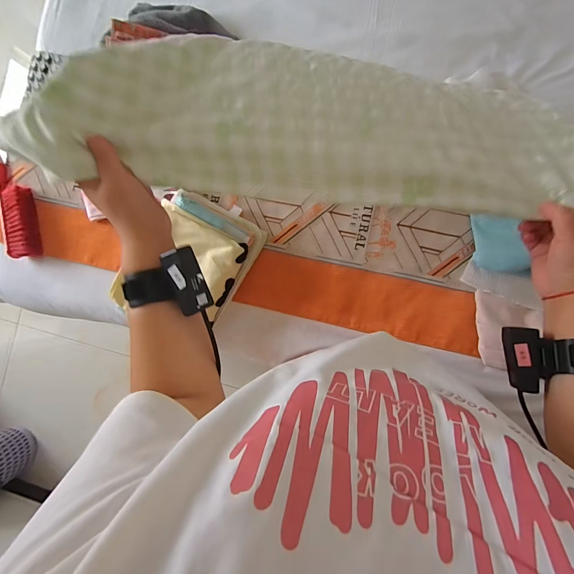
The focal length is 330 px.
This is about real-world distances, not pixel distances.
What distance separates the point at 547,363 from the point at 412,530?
0.894ft

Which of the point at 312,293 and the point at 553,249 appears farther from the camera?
the point at 312,293

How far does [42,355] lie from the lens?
150.3 centimetres

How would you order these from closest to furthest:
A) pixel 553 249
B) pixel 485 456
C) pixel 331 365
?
pixel 485 456, pixel 331 365, pixel 553 249

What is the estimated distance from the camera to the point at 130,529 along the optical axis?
153 mm

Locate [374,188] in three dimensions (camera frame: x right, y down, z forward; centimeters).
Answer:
(9.9, -11.1, 35.9)

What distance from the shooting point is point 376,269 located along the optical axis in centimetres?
70.1

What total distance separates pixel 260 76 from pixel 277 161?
0.13 metres

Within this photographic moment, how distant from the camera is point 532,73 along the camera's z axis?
63.1 cm

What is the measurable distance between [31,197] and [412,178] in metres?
0.89

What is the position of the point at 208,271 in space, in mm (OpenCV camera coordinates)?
(-150, -32, 650)

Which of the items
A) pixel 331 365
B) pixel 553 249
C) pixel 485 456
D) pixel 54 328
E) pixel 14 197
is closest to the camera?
pixel 485 456

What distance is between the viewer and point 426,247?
0.68m

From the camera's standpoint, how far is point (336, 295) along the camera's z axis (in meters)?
0.70

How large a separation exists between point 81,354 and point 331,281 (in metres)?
1.39

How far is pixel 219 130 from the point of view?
1.158ft

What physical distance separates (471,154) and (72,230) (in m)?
0.90

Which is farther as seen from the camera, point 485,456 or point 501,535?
point 485,456

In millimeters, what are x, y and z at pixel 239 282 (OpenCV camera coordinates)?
(-101, -12, 738)

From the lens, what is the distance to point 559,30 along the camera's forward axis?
0.60 meters

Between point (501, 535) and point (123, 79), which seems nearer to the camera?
point (501, 535)

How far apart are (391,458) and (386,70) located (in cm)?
47.0

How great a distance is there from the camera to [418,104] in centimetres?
39.6
